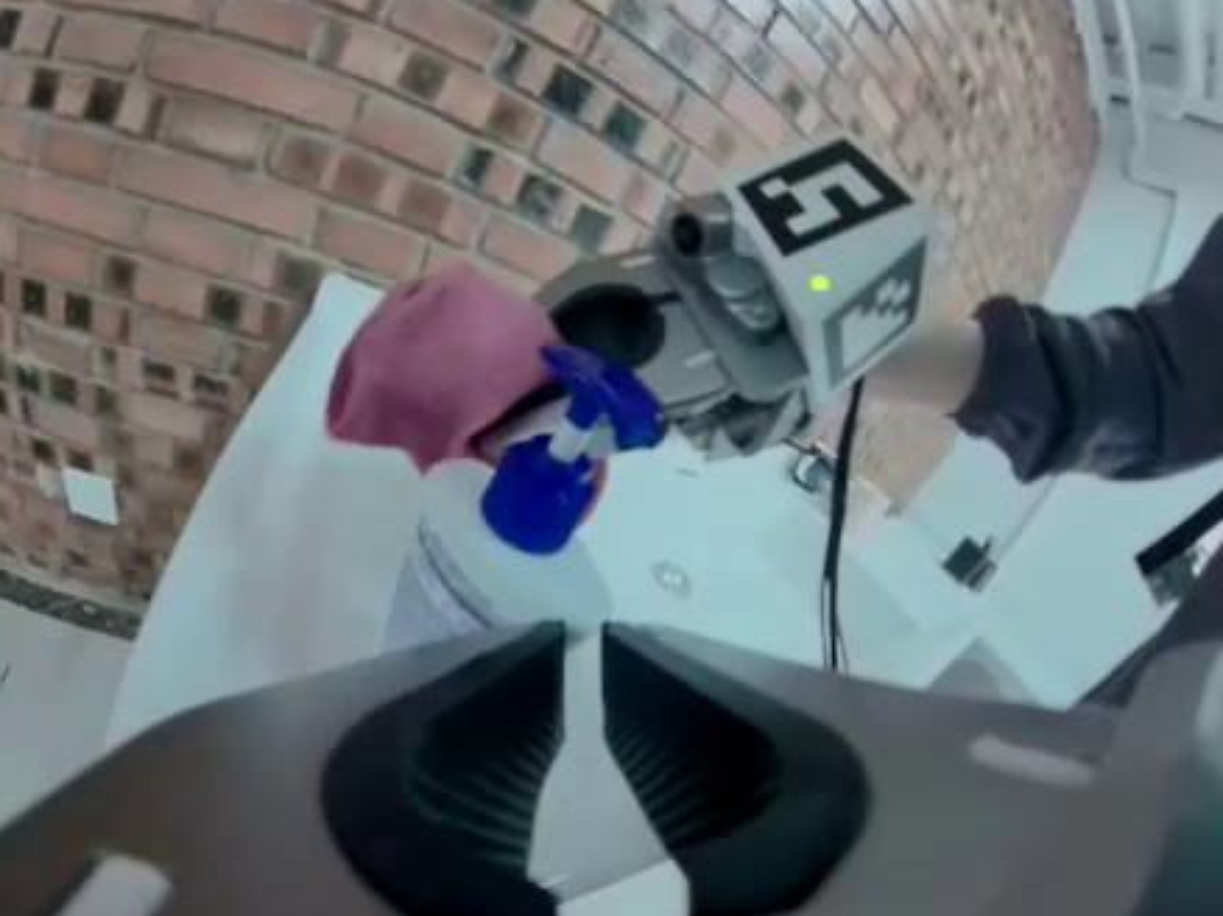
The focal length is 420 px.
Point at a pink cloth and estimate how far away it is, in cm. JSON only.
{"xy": [442, 358], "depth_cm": 13.8}
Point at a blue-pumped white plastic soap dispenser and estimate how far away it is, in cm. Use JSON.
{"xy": [498, 557], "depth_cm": 12.1}
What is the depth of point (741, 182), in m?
0.15
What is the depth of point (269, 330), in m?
0.42
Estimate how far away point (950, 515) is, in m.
1.26
